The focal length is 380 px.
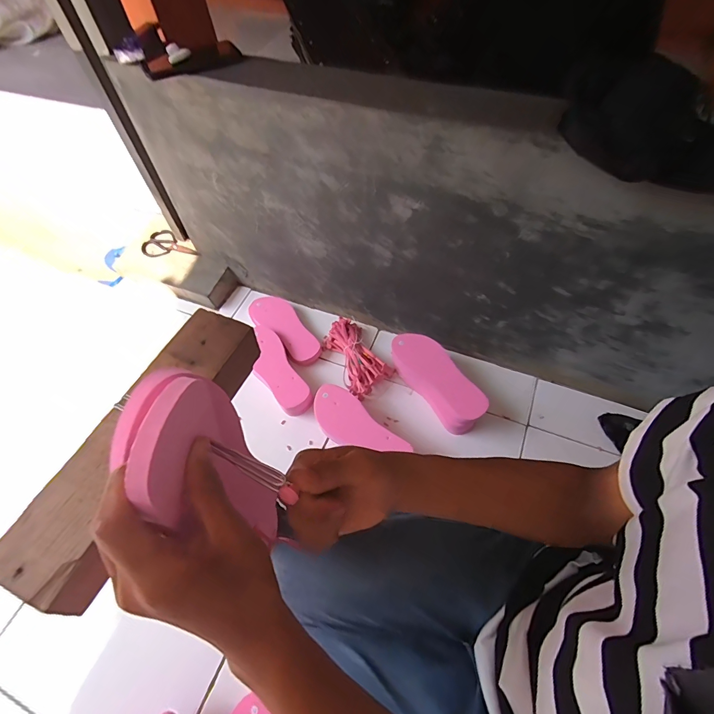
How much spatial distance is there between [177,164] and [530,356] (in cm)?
86.6

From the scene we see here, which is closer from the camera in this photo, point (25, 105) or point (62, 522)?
point (62, 522)

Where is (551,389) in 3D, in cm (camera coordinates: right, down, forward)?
(43.8, 7.2, 86.0)

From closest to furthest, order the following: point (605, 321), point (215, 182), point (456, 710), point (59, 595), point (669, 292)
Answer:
point (59, 595) < point (456, 710) < point (669, 292) < point (605, 321) < point (215, 182)

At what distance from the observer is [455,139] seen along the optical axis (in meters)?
0.550

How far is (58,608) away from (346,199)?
686 mm

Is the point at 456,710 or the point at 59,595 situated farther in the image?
the point at 456,710

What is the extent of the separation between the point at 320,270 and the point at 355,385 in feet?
0.940

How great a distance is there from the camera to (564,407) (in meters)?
0.831

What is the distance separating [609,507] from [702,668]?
202 millimetres

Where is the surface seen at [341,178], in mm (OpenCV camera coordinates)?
(-28, -322, 692)

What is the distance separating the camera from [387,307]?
917 mm

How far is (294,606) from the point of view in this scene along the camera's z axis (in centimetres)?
42.3

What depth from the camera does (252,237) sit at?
0.917m

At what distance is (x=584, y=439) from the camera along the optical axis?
0.792 metres

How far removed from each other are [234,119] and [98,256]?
106.5 centimetres

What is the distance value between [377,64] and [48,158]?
1.380 m

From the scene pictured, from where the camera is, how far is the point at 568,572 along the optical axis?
42.6cm

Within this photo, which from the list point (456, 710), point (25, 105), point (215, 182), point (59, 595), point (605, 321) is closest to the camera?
point (59, 595)

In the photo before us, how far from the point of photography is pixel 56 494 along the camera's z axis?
0.244m

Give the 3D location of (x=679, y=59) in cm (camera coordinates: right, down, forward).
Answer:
(105.3, -97.2, 125.1)

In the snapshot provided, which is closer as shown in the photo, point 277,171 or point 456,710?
point 456,710

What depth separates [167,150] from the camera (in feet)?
2.615
